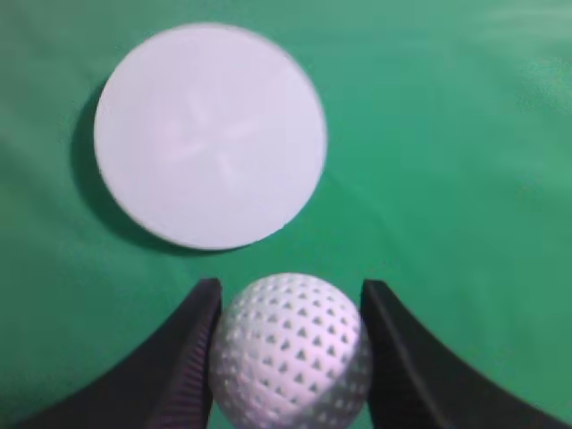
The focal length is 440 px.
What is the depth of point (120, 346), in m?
0.248
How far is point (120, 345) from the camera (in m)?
0.248
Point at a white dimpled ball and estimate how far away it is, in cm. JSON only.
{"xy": [290, 351], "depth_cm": 9.0}
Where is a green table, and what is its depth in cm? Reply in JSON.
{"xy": [447, 161], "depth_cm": 24.1}
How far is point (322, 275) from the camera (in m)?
0.246
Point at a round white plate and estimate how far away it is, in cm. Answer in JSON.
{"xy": [210, 134], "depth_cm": 23.3}
